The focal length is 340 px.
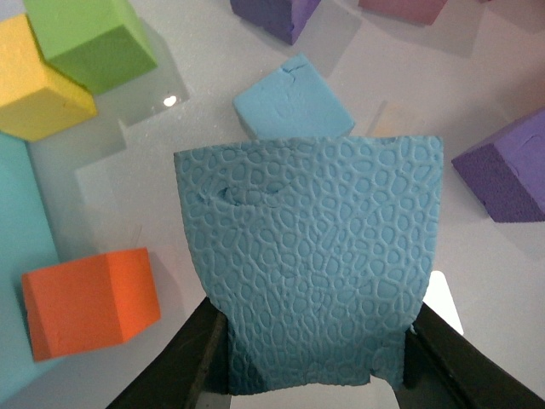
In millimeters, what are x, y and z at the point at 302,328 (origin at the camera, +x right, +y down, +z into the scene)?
(7, 28, 79)

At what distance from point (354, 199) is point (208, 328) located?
0.04m

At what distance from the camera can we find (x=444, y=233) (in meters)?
0.26

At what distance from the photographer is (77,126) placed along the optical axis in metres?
0.29

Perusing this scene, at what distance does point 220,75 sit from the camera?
285 mm

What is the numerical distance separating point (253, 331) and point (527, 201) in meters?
0.21

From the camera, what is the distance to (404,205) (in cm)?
7.4

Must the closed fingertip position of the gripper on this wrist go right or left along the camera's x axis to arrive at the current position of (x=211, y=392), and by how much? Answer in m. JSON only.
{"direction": "left", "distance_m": 0.021}

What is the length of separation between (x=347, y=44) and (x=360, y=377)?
0.886 feet

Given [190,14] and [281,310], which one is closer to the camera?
[281,310]

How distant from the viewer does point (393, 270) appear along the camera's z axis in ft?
0.25

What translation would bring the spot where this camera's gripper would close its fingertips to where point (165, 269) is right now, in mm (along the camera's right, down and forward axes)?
(-93, 26, 168)

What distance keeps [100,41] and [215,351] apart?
0.24m

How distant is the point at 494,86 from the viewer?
0.27 m

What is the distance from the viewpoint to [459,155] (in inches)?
10.24

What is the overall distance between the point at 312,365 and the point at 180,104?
0.26 meters

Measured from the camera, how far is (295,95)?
0.21 meters

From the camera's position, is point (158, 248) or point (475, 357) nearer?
point (475, 357)

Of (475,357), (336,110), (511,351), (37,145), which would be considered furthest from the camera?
(37,145)

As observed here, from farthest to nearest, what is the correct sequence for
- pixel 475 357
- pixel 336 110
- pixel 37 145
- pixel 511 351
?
pixel 37 145
pixel 511 351
pixel 336 110
pixel 475 357

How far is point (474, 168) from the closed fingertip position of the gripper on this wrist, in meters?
0.20

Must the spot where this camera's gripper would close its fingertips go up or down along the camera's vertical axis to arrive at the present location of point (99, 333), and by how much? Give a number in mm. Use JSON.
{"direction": "down", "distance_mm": 56}

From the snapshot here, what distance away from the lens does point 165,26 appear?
0.957ft

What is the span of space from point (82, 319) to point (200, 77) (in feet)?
0.67

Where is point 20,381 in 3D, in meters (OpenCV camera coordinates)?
(-0.148, 0.101, 0.199)

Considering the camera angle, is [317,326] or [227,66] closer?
[317,326]

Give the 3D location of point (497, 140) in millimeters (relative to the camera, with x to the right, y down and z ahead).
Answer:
(137, -42, 205)
